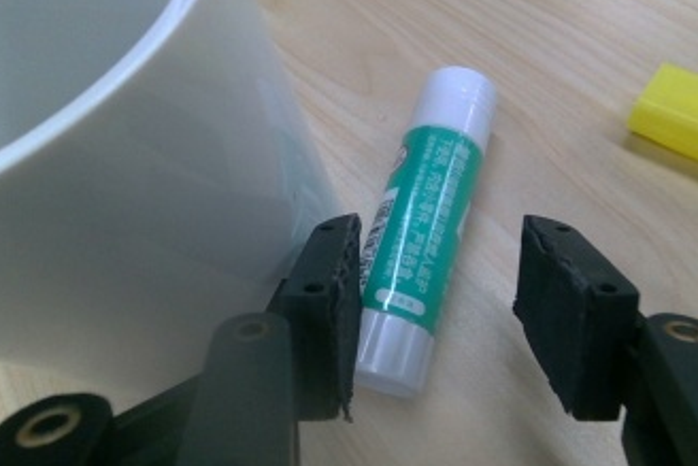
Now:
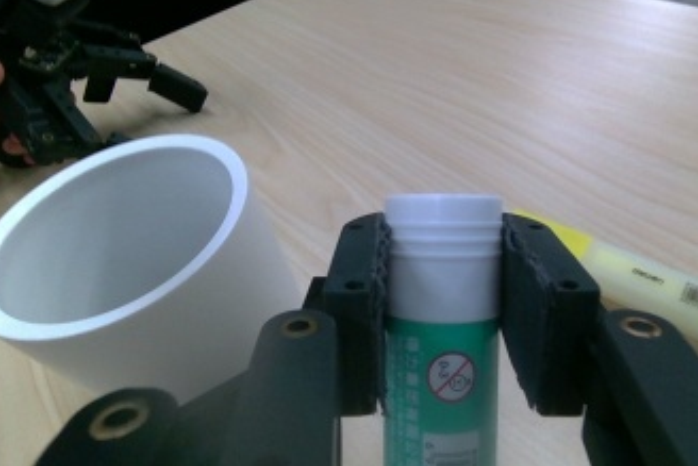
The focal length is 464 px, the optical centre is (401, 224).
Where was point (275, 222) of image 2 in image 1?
[290, 82]
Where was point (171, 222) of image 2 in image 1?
[113, 55]
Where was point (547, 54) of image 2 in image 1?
out of view
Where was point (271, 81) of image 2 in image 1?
out of view
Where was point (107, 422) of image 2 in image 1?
on the gripper
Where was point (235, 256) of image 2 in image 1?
[195, 90]
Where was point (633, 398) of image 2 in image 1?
on the gripper
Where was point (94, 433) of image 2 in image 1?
on the gripper
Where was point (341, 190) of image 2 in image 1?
[383, 38]
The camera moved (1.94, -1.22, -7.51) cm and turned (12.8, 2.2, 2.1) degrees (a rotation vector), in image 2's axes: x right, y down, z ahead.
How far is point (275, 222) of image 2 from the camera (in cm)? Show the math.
Same point in image 1: (290, 82)
Lens distortion: small
With the camera's turn undone = (290, 82) rotated by (-12.8, -2.2, -2.1) degrees = (273, 193)
Disparity in y = 193 - 222 = -29 px
Pixels from centre = 193 - 224 = -31 px
Depth = (focal length × move down - pixels from centre × move ahead) / disparity = (464 × (-1.22) - (-31) × (-7.51)) / (-29) = (-566.08 - 232.81) / (-29) = -798.89 / (-29) = 27.5 cm
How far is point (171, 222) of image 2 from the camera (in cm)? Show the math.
Same point in image 1: (113, 55)
Lens distortion: small
With the camera's turn undone = (113, 55) rotated by (-12.8, -2.2, -2.1) degrees = (99, 173)
Disparity in x = 99 - 171 = -72 px
Pixels from centre = 99 - 401 = -302 px
Depth = (focal length × move right - pixels from centre × move ahead) / disparity = (464 × 1.94 - (-302) × (-7.51)) / (-72) = (900.16 - 2268.02) / (-72) = -1367.86 / (-72) = 19.0 cm
